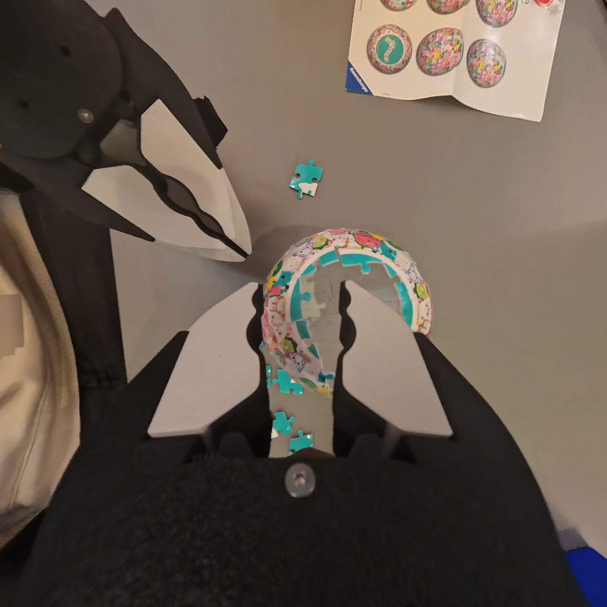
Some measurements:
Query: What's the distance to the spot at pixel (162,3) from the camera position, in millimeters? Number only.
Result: 244
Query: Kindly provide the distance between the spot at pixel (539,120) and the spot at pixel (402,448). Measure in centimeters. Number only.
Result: 37.6
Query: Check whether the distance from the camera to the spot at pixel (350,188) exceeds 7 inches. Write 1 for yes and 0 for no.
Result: 1
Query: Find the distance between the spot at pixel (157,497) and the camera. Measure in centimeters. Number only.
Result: 4.7
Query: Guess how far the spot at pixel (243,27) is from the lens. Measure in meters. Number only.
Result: 0.249
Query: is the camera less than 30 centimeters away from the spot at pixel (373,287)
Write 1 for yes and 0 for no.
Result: 1
